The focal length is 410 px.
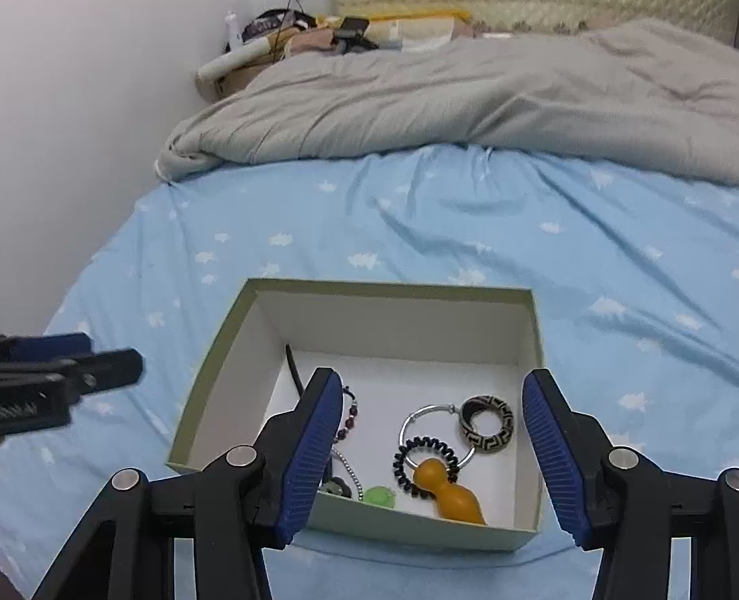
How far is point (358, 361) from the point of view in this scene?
40.4 cm

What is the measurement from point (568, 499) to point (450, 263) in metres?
0.412

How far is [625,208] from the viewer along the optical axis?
18.94 inches

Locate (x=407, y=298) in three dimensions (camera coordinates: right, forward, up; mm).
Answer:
(30, 327, 1)

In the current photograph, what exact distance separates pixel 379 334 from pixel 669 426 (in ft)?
0.922

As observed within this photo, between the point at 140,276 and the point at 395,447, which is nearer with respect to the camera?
the point at 395,447

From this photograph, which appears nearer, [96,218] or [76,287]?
[76,287]

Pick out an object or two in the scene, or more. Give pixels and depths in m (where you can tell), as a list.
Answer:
- star-printed blue bedsheet [699,307]: 0.350 m
- orange gourd-shaped pendant [451,495]: 0.280 m
- patterned black ring [488,424]
- pale green cardboard box [221,343]: 0.319 m
- rumpled grey duvet [532,112]: 0.571 m

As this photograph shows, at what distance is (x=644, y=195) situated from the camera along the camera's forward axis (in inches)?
19.53

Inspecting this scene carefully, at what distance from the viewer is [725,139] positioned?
1.597ft

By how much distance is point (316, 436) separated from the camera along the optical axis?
0.094 meters

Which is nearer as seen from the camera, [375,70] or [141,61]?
[375,70]

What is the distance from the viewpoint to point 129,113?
110.0cm

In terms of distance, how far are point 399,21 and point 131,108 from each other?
0.967m

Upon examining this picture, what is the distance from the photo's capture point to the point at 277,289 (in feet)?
1.161

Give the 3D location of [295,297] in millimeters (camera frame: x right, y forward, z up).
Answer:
(-64, 355, 2)

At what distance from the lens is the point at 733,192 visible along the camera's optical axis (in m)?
0.467

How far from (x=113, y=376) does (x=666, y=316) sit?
470mm
